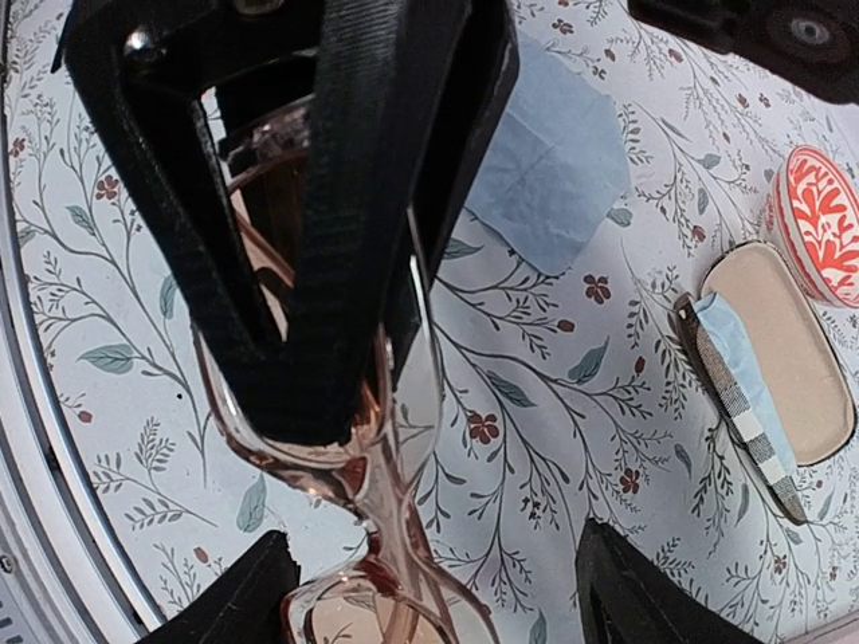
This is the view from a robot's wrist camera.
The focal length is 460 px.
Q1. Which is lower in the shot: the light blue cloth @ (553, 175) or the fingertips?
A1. The fingertips are lower in the shot.

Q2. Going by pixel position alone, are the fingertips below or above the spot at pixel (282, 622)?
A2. The fingertips appear above the spot at pixel (282, 622) in the frame.

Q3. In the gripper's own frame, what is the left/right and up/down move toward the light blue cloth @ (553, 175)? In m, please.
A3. Move the gripper 0.068 metres to the right and 0.057 metres up.

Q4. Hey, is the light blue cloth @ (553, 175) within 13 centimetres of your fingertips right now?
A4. no

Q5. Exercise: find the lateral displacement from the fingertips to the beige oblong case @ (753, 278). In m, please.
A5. 0.187 metres to the right.

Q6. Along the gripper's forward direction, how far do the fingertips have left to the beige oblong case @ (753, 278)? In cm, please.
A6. Estimated 14.6 centimetres.

